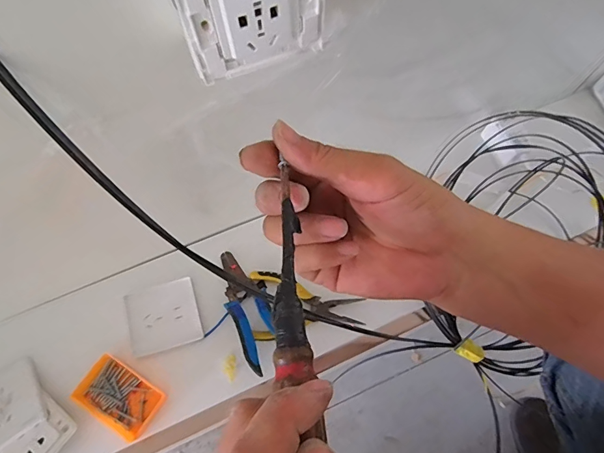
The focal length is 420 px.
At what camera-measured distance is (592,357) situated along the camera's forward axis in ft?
0.894

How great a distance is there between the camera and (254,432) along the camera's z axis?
0.148 metres

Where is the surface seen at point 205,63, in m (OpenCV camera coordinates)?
(-0.059, -0.100, 0.262)

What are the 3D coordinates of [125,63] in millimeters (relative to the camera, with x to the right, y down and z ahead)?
(-120, -110, 287)

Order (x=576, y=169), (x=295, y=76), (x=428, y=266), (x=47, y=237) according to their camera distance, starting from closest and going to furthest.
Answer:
(x=428, y=266)
(x=295, y=76)
(x=576, y=169)
(x=47, y=237)

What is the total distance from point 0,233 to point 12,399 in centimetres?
33.6

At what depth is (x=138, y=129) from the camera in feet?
1.125

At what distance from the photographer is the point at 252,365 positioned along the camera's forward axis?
0.485m

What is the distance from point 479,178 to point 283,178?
0.466m

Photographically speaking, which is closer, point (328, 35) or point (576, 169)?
point (328, 35)

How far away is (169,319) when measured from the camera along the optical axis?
0.526 m

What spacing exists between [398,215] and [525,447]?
0.591 meters

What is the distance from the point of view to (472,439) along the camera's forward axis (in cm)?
65.0

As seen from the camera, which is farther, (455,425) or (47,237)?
(47,237)

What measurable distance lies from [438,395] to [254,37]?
63.1 cm

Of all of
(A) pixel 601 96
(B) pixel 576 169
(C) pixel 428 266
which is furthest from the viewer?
(A) pixel 601 96

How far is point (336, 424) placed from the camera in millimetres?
648

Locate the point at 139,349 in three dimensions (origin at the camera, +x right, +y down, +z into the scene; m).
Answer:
(-0.204, 0.155, 0.509)

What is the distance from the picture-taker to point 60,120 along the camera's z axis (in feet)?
0.938

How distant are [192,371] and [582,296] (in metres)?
0.418

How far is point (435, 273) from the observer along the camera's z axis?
9.51 inches

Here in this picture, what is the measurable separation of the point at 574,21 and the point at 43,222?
92.6 cm

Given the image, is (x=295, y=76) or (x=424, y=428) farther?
(x=424, y=428)
